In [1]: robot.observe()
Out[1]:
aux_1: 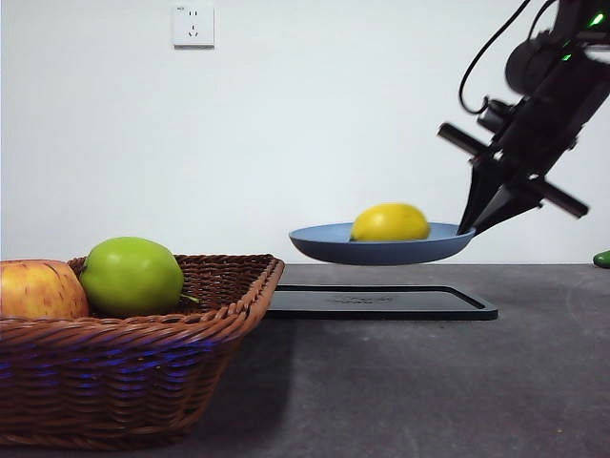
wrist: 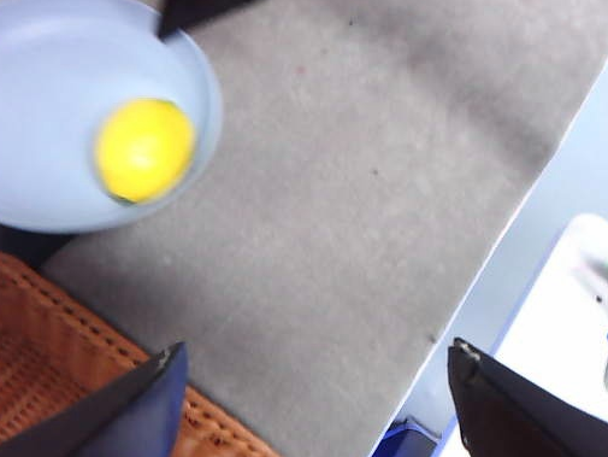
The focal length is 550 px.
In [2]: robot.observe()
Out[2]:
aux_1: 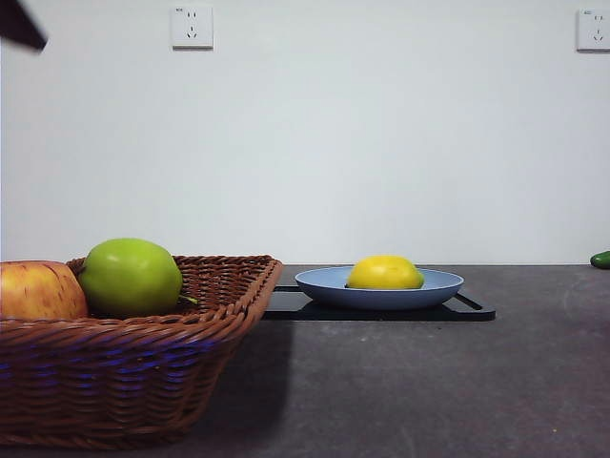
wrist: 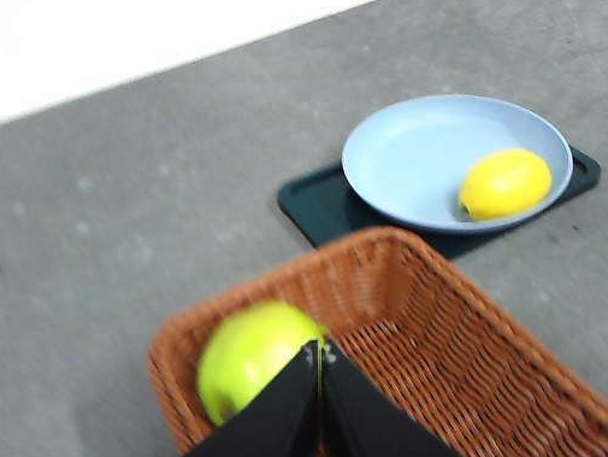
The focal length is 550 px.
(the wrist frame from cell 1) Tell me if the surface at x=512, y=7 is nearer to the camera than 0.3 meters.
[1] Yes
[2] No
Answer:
[2] No
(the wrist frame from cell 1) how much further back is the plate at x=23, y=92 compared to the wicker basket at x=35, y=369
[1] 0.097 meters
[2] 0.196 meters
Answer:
[1] 0.097 meters
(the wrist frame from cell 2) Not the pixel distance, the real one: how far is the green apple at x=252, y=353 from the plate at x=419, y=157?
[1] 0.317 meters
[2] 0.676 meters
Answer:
[1] 0.317 meters
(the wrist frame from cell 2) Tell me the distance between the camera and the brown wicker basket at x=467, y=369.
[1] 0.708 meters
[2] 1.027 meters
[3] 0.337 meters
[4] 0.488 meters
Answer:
[3] 0.337 meters
